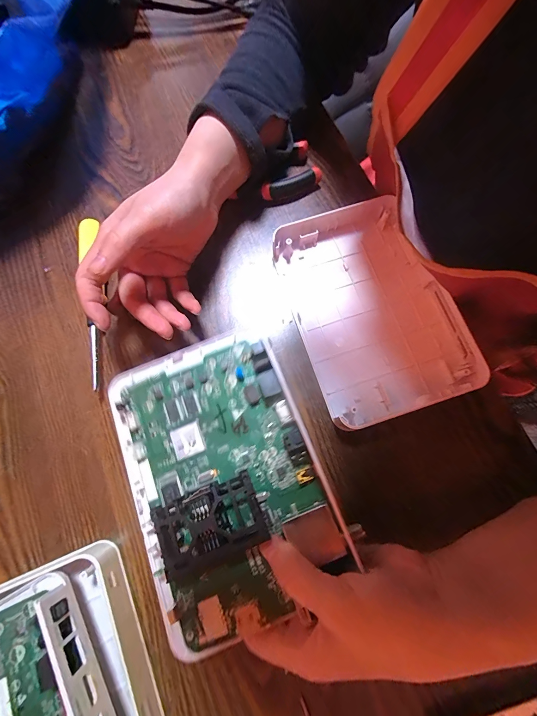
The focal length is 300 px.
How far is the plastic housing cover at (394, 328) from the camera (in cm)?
25.5
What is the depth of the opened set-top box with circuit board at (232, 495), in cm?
19.1
